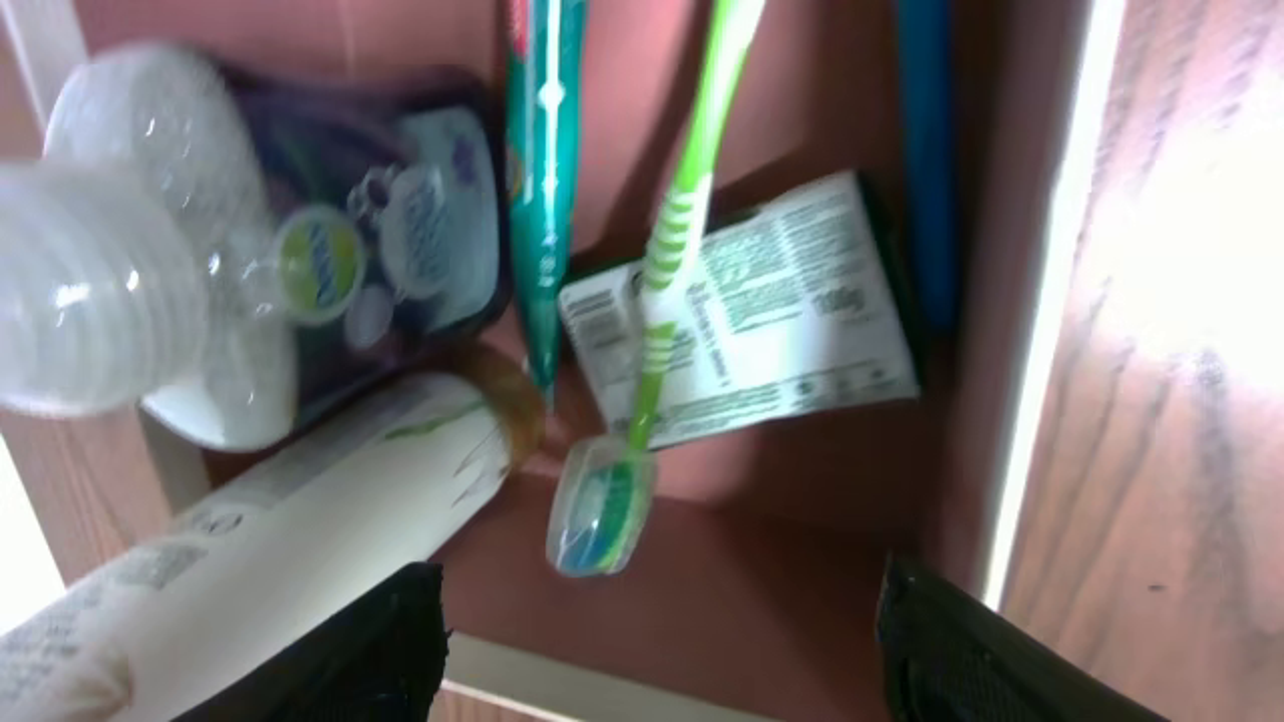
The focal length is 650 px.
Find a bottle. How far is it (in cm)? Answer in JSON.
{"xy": [255, 223], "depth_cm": 11.6}
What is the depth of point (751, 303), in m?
0.160
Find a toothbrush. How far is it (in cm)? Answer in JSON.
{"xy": [608, 478], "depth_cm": 17.0}
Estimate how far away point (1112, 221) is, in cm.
15.6
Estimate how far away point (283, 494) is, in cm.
14.3
